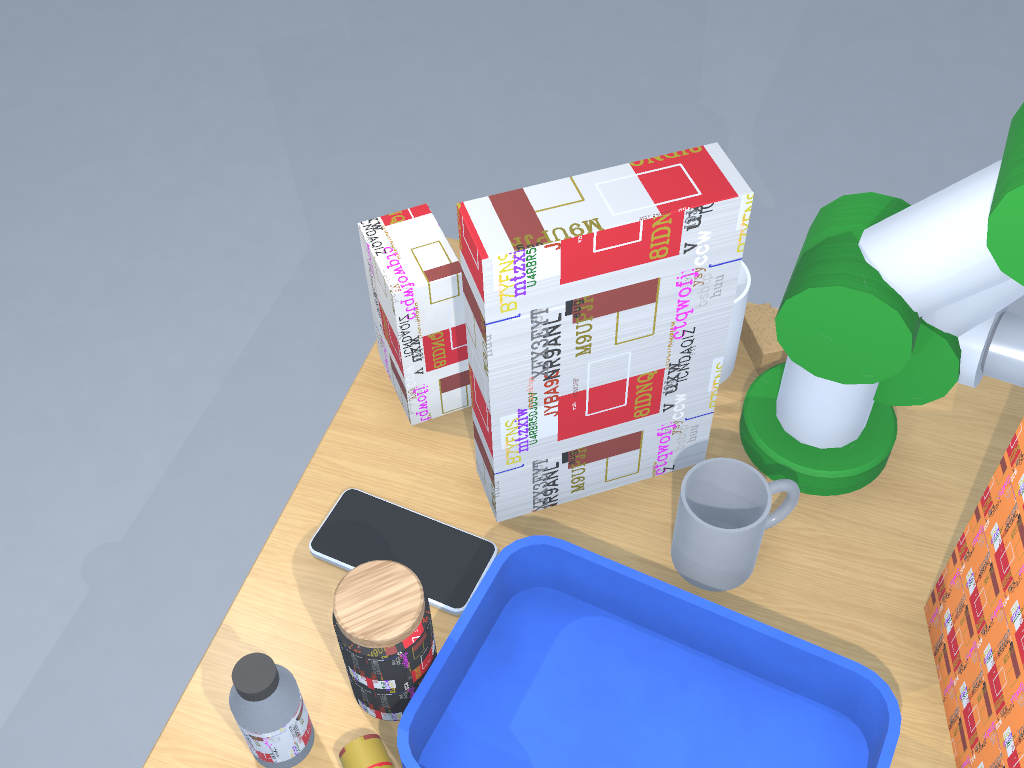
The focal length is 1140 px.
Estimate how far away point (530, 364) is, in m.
0.83
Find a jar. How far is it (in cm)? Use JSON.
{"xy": [384, 635], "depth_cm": 76.7}
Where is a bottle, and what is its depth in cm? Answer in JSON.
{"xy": [270, 712], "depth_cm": 78.2}
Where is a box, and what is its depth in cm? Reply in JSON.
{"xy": [599, 324], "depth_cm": 82.7}
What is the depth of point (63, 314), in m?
2.05
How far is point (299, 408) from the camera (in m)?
1.90
